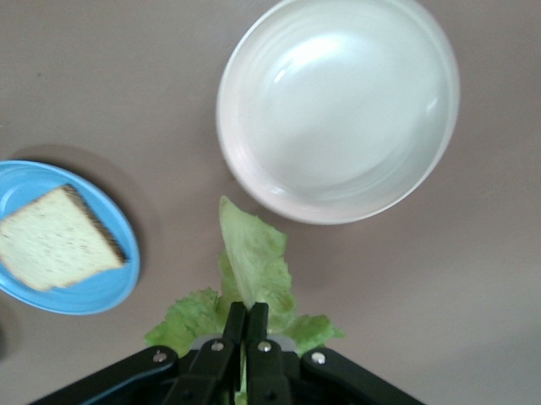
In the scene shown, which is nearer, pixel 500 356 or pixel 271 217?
pixel 271 217

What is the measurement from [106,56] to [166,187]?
0.13 m

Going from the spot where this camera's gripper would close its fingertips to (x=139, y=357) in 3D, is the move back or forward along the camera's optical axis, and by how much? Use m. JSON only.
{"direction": "back", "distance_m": 0.054}

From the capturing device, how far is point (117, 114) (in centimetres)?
31.1

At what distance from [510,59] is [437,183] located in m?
0.12

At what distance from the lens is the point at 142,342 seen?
0.45m

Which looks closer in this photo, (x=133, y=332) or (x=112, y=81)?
(x=112, y=81)

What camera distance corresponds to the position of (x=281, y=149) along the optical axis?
311 millimetres

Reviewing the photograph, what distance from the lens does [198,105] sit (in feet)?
0.99

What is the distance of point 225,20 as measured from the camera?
0.27 metres

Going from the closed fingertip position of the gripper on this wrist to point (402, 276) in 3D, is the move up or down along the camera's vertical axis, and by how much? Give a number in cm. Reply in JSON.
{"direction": "down", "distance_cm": 2.4}

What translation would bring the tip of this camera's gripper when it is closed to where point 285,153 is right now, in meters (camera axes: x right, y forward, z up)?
(0.023, 0.149, 0.107)

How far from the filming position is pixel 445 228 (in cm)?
34.6

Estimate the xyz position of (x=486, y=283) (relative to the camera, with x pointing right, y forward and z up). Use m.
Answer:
(0.247, 0.375, -0.092)

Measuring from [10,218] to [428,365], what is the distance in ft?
1.77

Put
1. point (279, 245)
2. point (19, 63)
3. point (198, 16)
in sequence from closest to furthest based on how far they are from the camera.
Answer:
point (279, 245)
point (198, 16)
point (19, 63)

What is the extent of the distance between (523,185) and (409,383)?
12.22 inches

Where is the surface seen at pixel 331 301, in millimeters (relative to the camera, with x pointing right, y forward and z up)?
(72, 399, -120)

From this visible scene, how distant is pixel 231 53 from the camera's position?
0.924ft

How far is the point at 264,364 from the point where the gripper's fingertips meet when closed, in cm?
5.7

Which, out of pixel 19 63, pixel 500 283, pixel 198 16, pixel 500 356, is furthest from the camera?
pixel 500 356

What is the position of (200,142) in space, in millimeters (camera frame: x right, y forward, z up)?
(-70, 319, 60)

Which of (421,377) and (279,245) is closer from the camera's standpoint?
(279,245)

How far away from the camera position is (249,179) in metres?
0.31

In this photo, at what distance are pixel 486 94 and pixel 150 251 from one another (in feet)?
1.23

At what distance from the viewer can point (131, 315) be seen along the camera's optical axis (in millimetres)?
428

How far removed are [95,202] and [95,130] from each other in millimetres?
76
